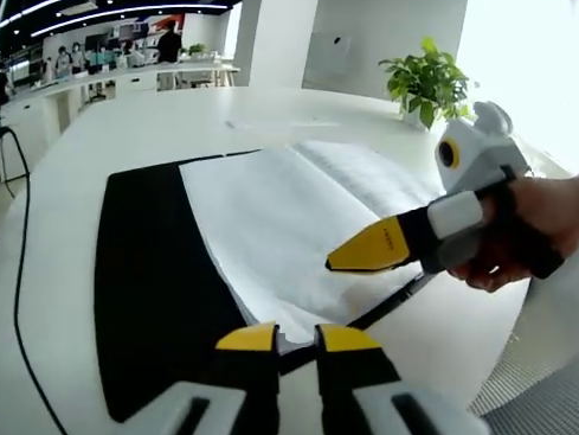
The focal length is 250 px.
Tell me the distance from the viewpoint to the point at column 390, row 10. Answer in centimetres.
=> around 205.1 cm
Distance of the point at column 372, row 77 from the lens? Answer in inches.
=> around 102.3 in
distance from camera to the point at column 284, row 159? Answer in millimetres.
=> around 371 mm
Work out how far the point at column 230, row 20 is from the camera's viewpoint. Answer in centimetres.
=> around 483.2 cm
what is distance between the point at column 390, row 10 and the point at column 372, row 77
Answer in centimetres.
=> around 98.2 cm
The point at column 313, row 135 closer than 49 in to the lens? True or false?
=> true
